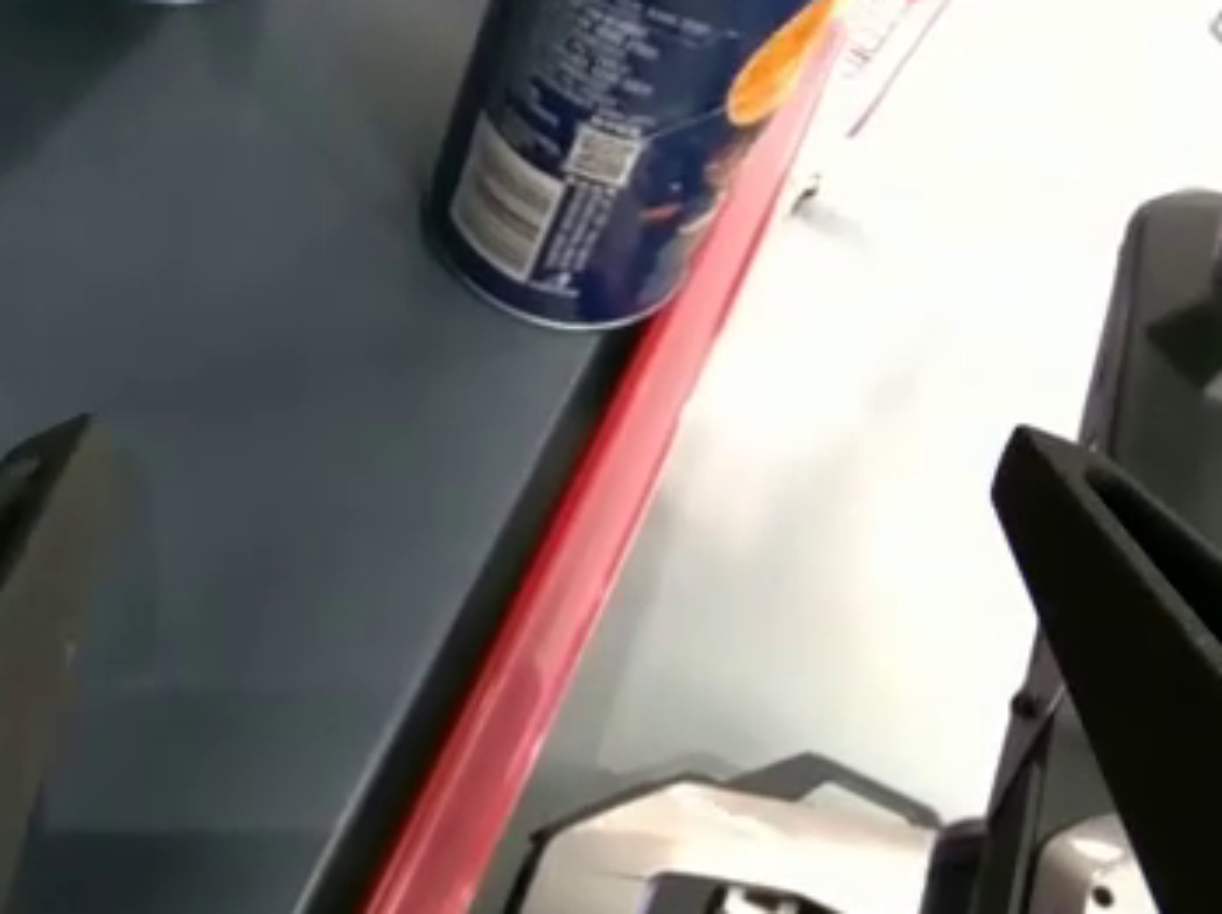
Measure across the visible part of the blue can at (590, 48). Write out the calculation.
Actual span ~ 5.7 cm
Opposite edges: (487, 13), (775, 111)
Span in the image = sqrt((775 - 487)**2 + (111 - 13)**2) = 304 px
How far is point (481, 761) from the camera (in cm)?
22.0
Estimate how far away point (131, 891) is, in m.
0.19
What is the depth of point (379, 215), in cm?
26.5
